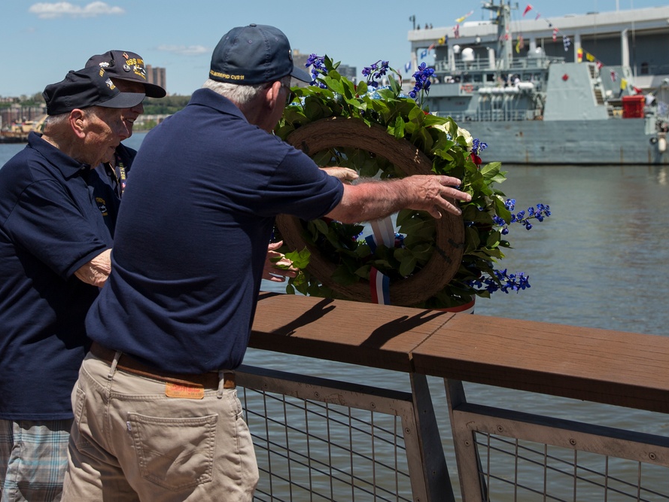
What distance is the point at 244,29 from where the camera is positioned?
2249mm

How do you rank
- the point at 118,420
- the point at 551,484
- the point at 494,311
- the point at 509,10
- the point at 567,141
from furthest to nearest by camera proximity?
the point at 509,10 > the point at 567,141 > the point at 494,311 > the point at 551,484 > the point at 118,420

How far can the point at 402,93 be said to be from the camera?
10.7 ft

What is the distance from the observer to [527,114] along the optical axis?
1673 inches

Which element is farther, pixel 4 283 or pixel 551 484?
pixel 551 484

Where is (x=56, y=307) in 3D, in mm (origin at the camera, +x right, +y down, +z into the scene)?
(-832, 169, 2621)

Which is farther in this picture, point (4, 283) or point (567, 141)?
point (567, 141)

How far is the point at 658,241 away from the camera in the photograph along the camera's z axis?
19.5m

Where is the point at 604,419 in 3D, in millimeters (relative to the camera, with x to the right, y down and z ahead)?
(2288, 1428, 7342)

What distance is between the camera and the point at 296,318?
275 cm

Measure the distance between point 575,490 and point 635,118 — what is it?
38.7 metres

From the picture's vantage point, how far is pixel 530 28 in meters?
57.1

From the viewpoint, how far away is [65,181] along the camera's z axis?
2.63 m

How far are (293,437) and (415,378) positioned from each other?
12.1ft

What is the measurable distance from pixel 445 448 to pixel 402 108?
4.00 meters

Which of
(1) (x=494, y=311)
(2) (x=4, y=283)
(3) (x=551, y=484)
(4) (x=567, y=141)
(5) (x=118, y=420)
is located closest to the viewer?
(5) (x=118, y=420)

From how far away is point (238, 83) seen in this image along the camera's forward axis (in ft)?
7.21

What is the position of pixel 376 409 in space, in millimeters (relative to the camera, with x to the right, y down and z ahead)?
(118, 446, 2445)

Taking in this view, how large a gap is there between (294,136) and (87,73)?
89 centimetres

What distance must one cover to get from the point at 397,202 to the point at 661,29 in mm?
55696

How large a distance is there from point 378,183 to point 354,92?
92 centimetres

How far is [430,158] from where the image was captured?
2.98m

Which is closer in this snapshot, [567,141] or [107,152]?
[107,152]
